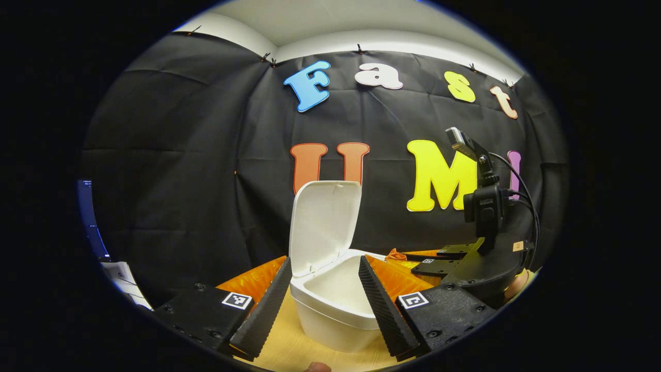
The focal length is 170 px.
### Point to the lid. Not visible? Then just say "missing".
(323, 225)

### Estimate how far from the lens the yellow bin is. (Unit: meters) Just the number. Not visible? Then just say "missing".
missing

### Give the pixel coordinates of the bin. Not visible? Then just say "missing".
(335, 310)

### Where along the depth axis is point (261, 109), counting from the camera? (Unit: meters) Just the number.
0.659

